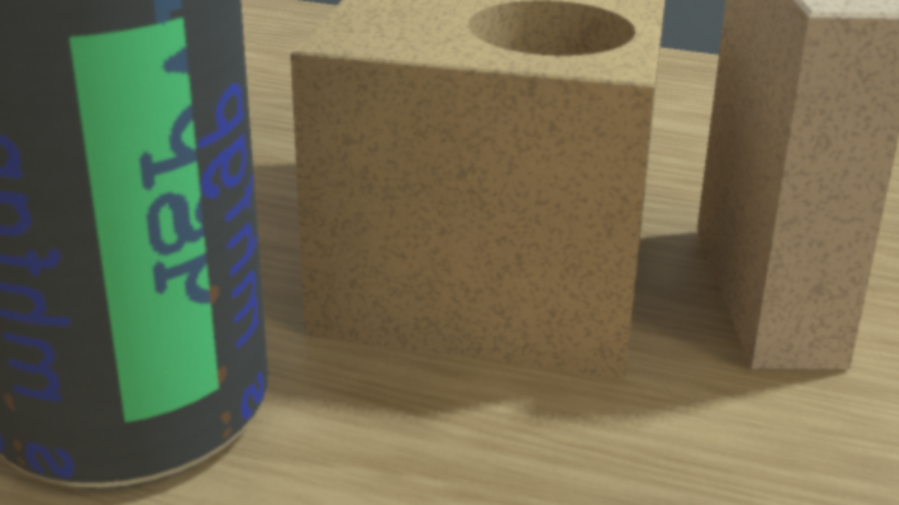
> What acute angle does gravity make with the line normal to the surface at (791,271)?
90 degrees
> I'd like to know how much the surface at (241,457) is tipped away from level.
0 degrees
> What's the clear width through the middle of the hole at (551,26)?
1.4 inches
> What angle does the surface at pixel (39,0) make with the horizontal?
90 degrees
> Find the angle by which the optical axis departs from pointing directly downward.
59 degrees
